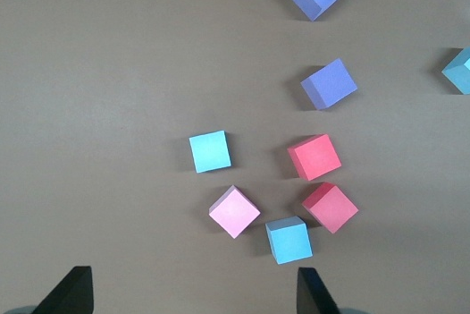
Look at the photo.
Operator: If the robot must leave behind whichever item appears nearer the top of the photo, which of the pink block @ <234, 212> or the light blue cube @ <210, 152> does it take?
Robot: The pink block.
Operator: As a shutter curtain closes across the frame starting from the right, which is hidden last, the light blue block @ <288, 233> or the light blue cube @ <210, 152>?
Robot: The light blue cube.
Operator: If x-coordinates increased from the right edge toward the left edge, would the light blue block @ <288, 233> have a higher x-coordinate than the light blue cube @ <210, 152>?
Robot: No.
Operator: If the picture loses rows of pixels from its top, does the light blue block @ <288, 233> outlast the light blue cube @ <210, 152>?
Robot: Yes.
